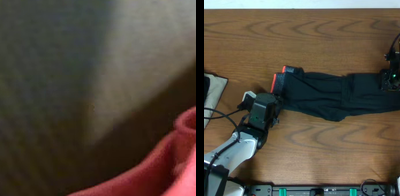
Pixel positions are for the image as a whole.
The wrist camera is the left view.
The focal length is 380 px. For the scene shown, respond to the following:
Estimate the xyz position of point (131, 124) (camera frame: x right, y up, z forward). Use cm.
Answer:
(1.2, -0.9, 13.4)

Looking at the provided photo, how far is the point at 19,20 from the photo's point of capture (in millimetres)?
107

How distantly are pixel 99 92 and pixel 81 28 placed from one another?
2.1 centimetres

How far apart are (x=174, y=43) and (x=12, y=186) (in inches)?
3.17

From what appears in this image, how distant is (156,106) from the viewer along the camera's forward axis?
5.56 inches

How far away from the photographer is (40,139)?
0.113 metres

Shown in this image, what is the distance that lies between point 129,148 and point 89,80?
30 mm

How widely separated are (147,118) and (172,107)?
0.014 metres

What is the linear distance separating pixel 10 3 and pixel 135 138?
62mm

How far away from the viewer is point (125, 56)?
13.0cm

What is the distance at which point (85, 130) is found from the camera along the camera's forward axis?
0.402 feet

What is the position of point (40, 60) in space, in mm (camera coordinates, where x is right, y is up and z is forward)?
(-16, 10, 111)

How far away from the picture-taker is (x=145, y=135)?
0.139m

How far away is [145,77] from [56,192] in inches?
2.05

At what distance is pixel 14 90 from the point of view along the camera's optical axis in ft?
0.351

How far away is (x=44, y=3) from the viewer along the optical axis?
11.1 cm

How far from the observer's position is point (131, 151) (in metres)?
0.135

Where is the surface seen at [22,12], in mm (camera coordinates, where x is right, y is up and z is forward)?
(-20, 23, 107)
